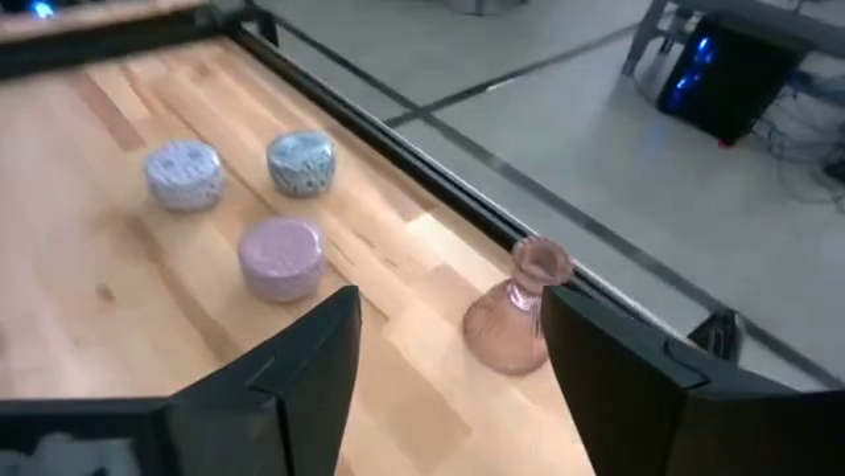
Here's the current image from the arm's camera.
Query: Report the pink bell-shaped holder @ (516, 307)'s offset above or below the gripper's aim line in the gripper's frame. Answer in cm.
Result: 9.1 centimeters down
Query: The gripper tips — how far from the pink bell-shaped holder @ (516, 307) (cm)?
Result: 18.9 centimeters
